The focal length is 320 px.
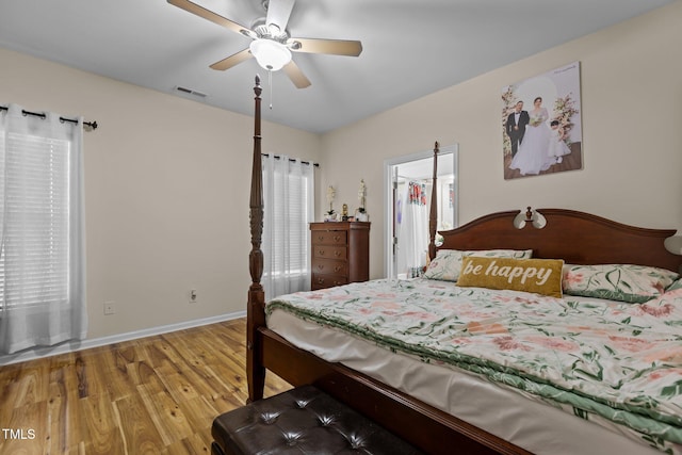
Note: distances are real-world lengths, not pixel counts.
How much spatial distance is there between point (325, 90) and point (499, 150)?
1853mm

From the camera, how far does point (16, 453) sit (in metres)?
1.58

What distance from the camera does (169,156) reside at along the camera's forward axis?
3533 mm

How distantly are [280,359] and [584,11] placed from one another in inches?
119

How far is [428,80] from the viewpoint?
319cm

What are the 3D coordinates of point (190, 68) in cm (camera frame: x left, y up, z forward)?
(140, 148, 296)

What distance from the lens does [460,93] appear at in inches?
128

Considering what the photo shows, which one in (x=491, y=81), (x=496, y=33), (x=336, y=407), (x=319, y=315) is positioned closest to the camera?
(x=336, y=407)

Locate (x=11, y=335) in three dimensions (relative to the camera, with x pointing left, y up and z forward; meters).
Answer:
(2.68, -0.88, 2.59)

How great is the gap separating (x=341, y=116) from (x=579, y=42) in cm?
253

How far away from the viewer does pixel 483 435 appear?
0.90 metres

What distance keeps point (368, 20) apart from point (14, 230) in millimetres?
3267

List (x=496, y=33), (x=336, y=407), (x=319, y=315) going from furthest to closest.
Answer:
(x=496, y=33), (x=319, y=315), (x=336, y=407)

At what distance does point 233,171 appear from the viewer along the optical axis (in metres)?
4.04

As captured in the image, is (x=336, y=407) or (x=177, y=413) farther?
(x=177, y=413)

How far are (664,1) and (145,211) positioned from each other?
4585 mm

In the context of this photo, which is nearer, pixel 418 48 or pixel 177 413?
pixel 177 413

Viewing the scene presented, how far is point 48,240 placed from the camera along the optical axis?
2773 mm

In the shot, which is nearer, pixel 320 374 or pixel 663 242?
pixel 320 374

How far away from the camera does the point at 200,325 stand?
3691mm

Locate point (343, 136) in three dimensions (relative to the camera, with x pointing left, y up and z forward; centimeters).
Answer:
(-4, 131, 461)

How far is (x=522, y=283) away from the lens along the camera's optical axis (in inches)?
84.7

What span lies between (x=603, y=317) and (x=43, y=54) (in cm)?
442
